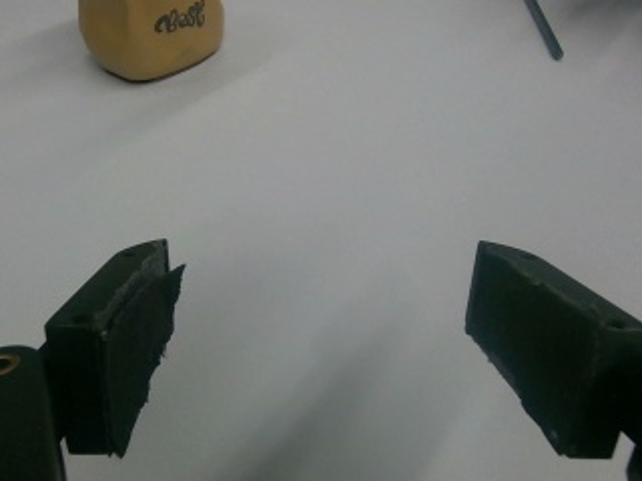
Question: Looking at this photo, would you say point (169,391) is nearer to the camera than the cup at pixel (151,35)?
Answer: yes

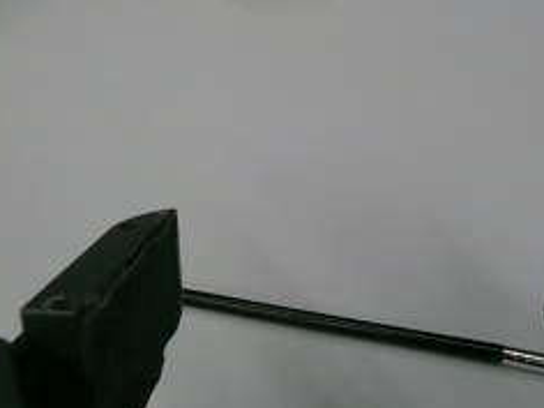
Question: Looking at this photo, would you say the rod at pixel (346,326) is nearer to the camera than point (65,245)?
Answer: yes

